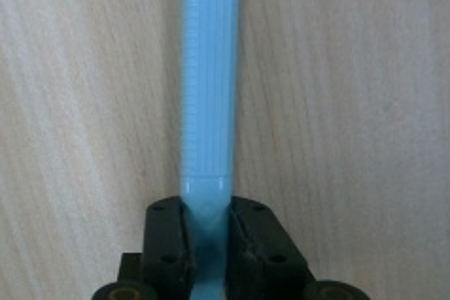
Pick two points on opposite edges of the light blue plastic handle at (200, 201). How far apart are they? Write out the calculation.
Physical span: about 1.0 cm
Edge pixels: (181, 201), (228, 202)
Span in the image = sqrt((228 - 181)^2 + (202 - 201)^2) = 47 px
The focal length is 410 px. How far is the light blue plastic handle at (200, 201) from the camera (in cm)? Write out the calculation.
Depth = focal length * physical span / span in the image = 410 * 1.0 / 47 = 8.7 cm
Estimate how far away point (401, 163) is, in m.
0.106
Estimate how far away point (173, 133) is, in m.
0.105
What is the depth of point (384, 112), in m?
0.103
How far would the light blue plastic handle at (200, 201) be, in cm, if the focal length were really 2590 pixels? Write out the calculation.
Depth = focal length * physical span / span in the image = 2590 * 1.0 / 47 = 55.1 cm
